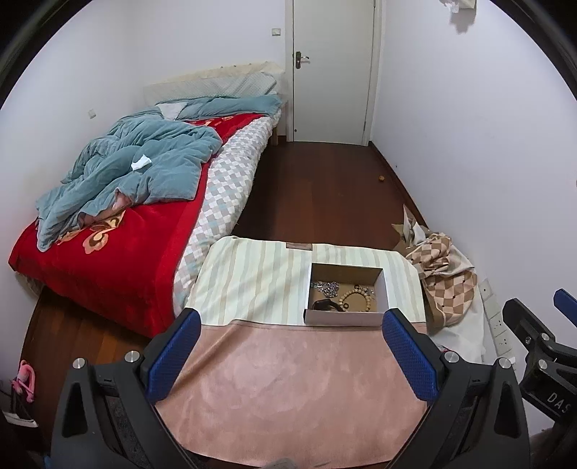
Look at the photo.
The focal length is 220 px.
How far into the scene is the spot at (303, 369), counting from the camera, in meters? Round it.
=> ~0.40 m
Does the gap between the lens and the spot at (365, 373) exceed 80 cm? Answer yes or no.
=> No
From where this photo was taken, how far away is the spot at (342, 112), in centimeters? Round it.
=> ~201 cm
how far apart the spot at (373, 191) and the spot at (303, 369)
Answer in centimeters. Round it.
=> ~155 cm
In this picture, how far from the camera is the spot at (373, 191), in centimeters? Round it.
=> ~164 cm
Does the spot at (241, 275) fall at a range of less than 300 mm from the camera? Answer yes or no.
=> No
